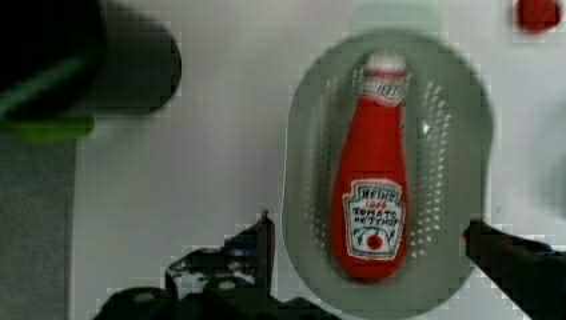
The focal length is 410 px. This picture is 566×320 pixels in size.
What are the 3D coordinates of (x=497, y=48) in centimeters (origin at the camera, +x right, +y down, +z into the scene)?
(16.7, -8.6, 33.2)

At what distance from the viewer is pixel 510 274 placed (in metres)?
0.139

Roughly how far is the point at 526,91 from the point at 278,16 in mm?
214

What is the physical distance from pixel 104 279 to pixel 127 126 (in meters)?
0.147

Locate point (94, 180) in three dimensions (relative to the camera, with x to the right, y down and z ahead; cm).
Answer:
(-18.5, 2.4, 39.2)

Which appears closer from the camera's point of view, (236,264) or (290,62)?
(236,264)

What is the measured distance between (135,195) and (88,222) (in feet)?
0.166

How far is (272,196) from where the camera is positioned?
36.6 cm

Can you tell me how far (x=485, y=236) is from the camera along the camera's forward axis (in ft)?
0.492

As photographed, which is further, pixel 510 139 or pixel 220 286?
pixel 510 139

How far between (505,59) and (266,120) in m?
0.202

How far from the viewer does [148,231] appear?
0.392 m

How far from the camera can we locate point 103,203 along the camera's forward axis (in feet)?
1.289

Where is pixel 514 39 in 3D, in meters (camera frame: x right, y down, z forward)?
(0.181, -0.094, 0.332)

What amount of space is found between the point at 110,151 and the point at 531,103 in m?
0.372

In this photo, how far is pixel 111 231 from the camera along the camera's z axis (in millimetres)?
393

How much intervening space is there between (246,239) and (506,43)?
29.7 cm

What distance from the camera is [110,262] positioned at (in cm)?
39.3

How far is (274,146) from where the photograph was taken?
1.192ft

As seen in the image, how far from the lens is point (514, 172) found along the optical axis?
1.085 feet

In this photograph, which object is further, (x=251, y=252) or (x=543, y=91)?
(x=543, y=91)
